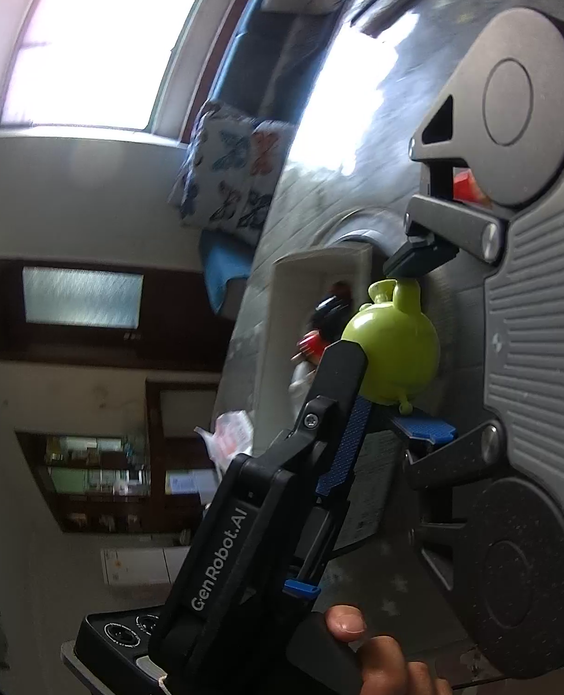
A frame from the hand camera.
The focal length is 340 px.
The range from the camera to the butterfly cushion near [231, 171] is 1471 mm.
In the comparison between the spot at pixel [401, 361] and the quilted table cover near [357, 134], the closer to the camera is the spot at pixel [401, 361].
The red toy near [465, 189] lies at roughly 195 mm from the camera.
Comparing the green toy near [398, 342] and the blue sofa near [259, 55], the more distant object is the blue sofa.
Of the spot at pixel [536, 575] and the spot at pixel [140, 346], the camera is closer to the spot at pixel [536, 575].
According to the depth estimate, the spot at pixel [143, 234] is 1917 mm from the camera.
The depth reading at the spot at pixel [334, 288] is 344 mm.
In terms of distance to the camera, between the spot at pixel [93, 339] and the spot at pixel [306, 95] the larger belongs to the spot at pixel [93, 339].
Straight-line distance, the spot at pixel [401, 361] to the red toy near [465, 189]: 154 mm.
